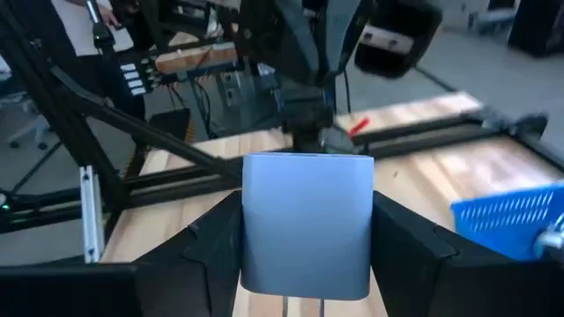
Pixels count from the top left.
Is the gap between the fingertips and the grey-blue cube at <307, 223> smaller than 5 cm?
Yes.
